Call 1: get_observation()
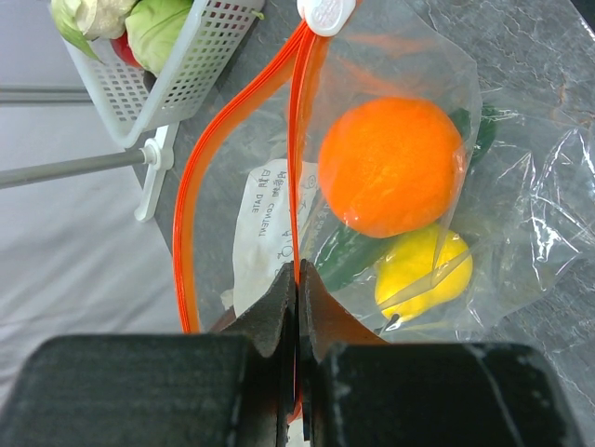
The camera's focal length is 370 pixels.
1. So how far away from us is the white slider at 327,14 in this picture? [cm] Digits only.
11.0
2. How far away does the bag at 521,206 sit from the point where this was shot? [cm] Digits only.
26.9
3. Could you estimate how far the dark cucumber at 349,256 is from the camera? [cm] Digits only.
24.8
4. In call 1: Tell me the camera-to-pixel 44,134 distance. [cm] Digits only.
71.8
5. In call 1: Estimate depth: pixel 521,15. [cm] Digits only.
24.1
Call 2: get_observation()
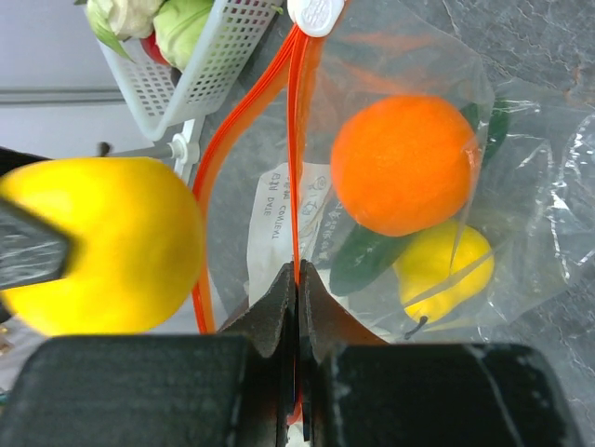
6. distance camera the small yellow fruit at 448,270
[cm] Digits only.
26.2
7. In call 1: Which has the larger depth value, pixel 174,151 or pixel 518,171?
pixel 174,151
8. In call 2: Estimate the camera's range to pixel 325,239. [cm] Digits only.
23.4
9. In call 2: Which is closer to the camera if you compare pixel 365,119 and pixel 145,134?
pixel 365,119
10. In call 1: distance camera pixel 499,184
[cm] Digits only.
27.6
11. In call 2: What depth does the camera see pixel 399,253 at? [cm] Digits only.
25.7
